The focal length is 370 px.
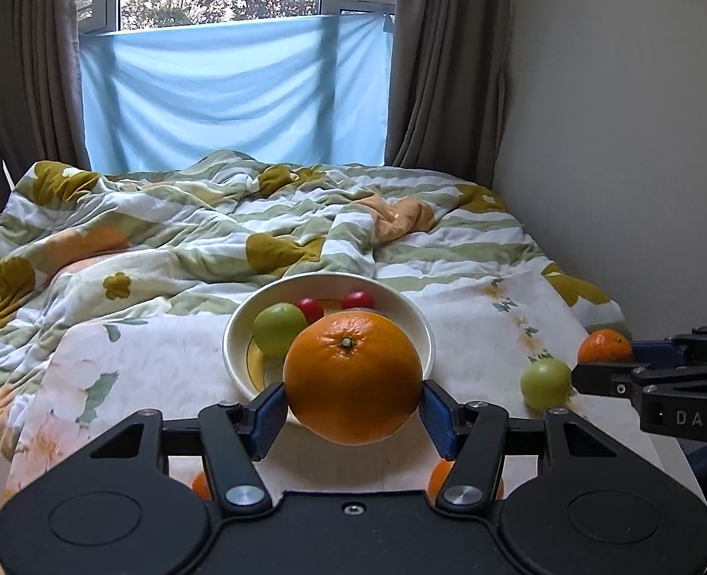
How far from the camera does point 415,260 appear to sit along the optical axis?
34.08 inches

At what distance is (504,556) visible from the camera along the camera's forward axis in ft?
0.141

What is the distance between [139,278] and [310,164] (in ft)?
3.310

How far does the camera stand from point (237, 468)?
0.069m

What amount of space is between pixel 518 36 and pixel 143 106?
1.481 meters

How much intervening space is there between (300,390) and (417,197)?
3.252 feet

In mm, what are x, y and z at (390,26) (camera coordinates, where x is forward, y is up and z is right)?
(1208, 1049, 146)

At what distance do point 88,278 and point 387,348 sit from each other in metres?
0.779

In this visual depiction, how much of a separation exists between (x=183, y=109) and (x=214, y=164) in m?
0.375

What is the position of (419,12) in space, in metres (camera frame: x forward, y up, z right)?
(1.034, 0.983, 0.233)

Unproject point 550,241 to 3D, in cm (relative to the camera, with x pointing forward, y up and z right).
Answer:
(108.0, 15.5, 64.1)

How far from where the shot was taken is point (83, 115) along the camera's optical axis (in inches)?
42.78

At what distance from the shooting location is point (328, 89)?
135.0 centimetres

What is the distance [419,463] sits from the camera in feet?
0.898

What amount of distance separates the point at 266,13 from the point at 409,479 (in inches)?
60.65

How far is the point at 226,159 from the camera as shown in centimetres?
120.4

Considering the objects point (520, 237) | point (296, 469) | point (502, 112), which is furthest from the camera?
point (502, 112)

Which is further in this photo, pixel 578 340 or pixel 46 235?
pixel 46 235

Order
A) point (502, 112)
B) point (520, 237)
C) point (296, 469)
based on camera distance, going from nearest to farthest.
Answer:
1. point (296, 469)
2. point (520, 237)
3. point (502, 112)

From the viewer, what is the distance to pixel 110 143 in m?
1.251

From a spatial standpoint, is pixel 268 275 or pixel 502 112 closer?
pixel 268 275

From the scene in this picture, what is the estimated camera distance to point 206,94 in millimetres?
1253
